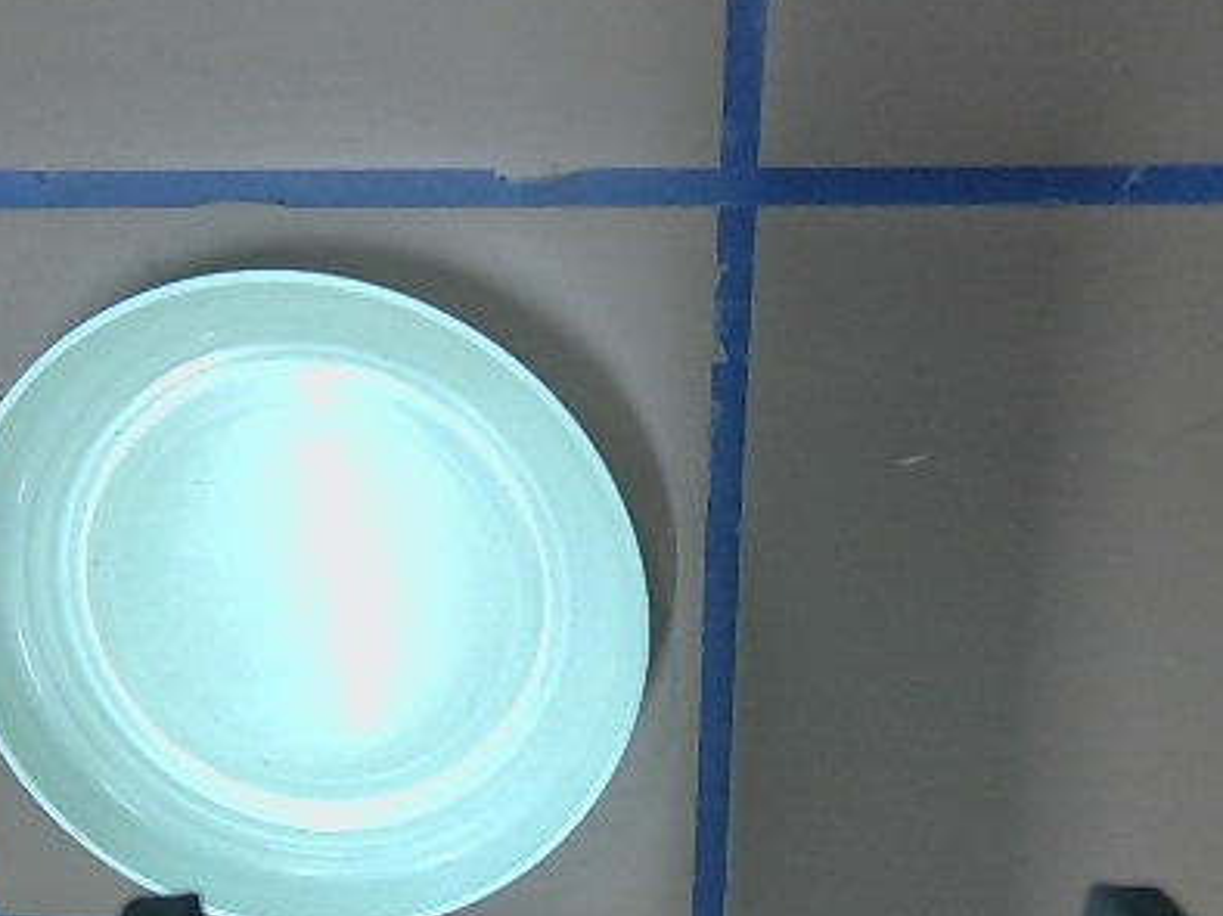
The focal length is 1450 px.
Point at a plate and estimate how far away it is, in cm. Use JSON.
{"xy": [302, 607], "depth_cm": 42.1}
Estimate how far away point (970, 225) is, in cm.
37.5
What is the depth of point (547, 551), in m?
0.404
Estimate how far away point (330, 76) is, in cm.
37.6
